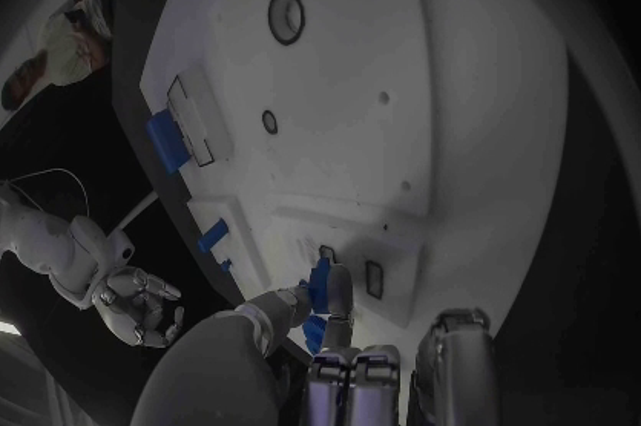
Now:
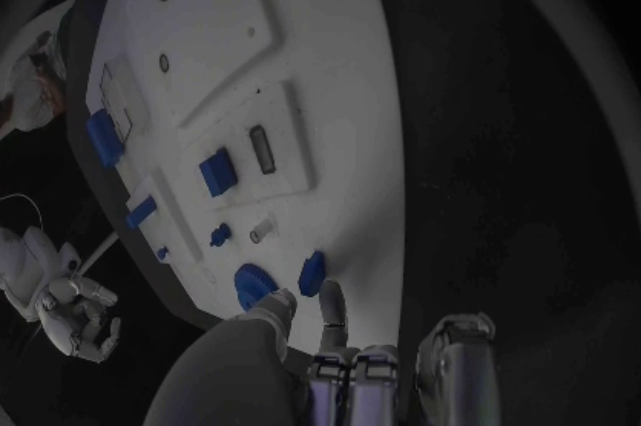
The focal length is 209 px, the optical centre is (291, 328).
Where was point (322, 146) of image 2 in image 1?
[428, 305]
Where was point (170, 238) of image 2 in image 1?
[238, 257]
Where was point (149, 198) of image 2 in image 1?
[221, 221]
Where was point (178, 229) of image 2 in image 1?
[251, 260]
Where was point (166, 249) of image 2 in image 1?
[230, 261]
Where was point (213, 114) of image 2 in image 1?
[324, 204]
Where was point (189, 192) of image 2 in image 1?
[271, 237]
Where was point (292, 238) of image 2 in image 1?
[373, 331]
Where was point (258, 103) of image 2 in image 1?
[385, 249]
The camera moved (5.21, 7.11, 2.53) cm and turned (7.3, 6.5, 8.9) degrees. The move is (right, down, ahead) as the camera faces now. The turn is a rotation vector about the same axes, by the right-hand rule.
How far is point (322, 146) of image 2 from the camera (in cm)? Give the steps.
Match in image 1: (428, 305)
Lens distortion: too large to triangulate
Depth by eye: about 9.7 cm
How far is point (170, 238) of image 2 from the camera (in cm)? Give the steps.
Match in image 1: (238, 257)
Lens distortion: too large to triangulate
Depth by eye: about 24.2 cm
